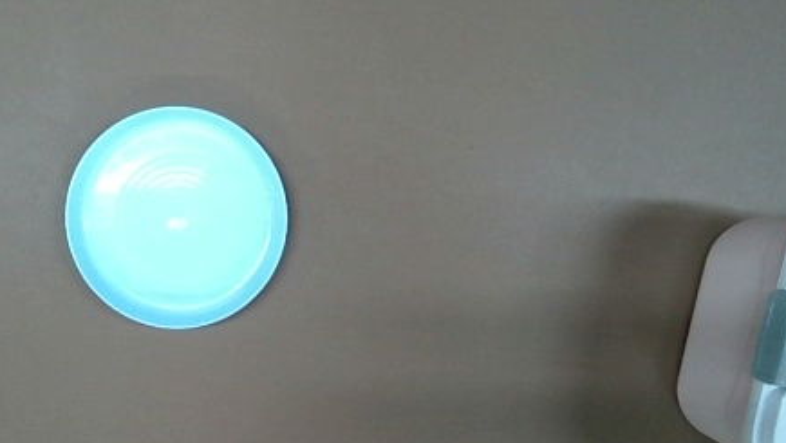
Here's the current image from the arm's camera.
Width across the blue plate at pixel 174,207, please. Roughly 184 mm
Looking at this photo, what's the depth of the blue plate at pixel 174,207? Roughly 595 mm
